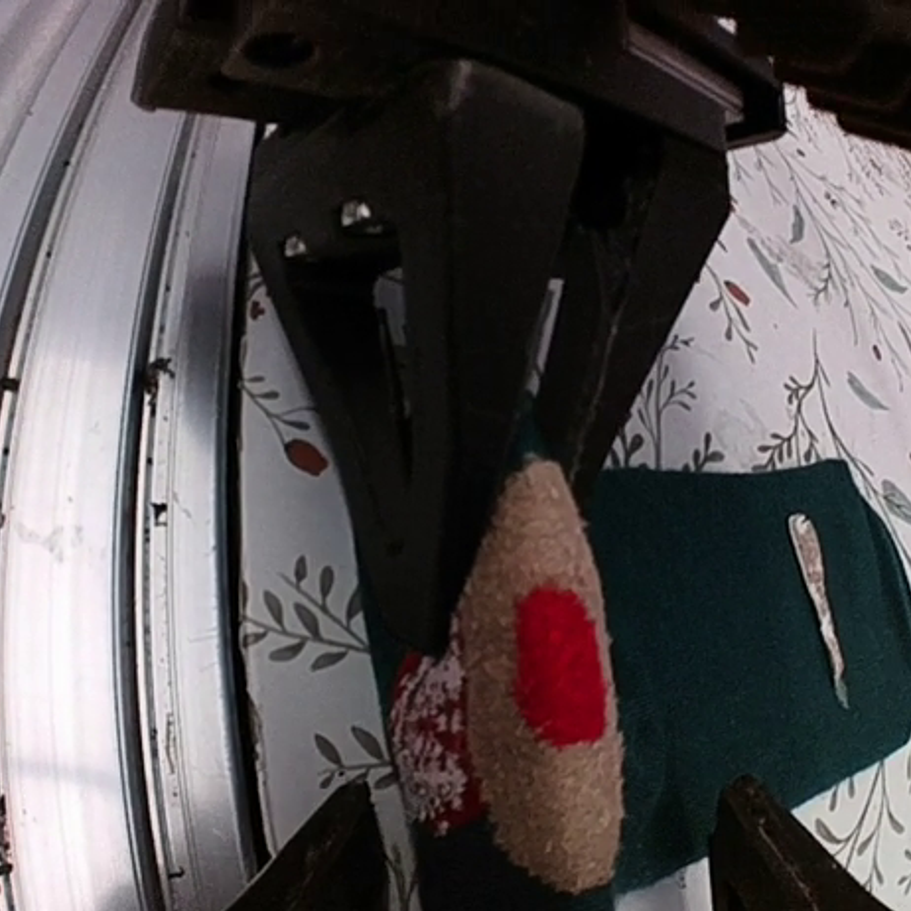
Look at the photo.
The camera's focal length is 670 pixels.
**how far left right up down to get on the fabric near (578, 803)
Measure in cm. No need to be exact.**
right 0, up 2

**depth of the fabric near (578, 803)
Measure in cm. No need to be exact. Just the number.**
7

